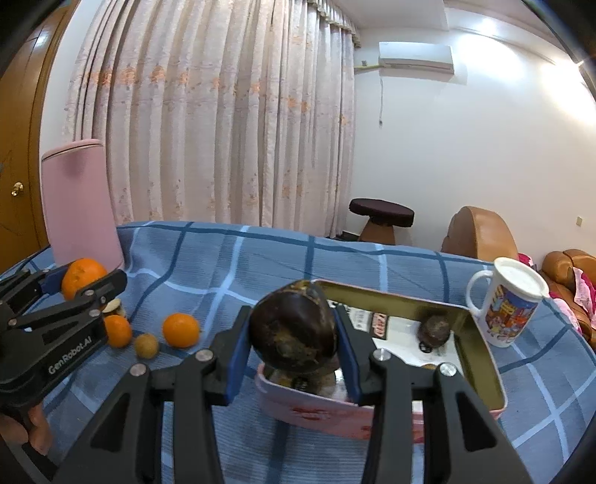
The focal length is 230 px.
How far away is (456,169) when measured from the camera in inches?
67.62

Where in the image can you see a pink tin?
[480, 357]

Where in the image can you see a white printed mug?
[510, 302]

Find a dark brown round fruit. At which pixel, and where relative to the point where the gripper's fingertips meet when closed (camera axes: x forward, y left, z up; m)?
(294,331), offset (-0.036, 0.000, 0.004)

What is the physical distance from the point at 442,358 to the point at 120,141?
1196 mm

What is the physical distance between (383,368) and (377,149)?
259.4cm

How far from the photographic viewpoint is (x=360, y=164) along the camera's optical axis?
2361 millimetres

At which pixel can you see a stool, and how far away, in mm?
[381,220], 1906 mm

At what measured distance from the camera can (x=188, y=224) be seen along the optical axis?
0.36 m

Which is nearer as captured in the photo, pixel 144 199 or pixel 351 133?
pixel 144 199

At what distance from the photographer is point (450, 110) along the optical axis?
150.2 centimetres

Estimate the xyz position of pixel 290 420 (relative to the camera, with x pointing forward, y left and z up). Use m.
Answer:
(0.134, 0.000, -0.121)

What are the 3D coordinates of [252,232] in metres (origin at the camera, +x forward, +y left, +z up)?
(0.344, 0.058, 0.034)

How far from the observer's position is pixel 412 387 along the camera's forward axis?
6.0 centimetres

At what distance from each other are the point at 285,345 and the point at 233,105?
4.549ft

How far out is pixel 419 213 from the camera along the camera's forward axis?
2.14 metres

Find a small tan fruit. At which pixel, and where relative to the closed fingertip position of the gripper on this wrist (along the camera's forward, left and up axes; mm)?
[146,345], offset (44, 138, -49)

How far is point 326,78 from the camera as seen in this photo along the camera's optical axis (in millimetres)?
1597

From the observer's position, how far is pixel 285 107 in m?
1.38

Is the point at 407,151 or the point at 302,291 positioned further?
the point at 407,151

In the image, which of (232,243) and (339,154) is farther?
(339,154)

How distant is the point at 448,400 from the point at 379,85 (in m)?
2.78
